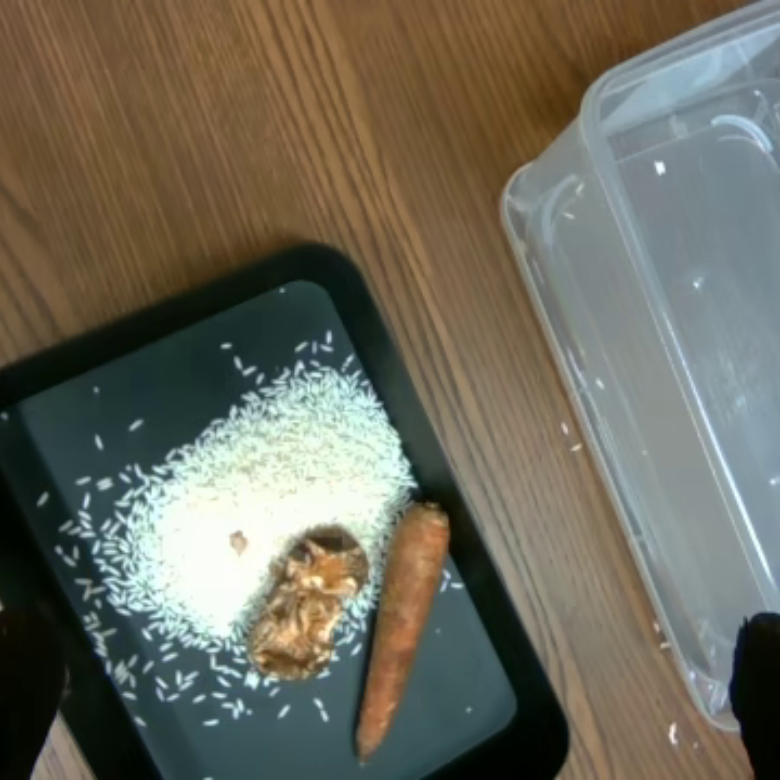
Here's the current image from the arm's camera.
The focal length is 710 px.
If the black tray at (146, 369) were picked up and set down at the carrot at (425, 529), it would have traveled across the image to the right.
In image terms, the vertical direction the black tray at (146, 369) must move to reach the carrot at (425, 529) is down.
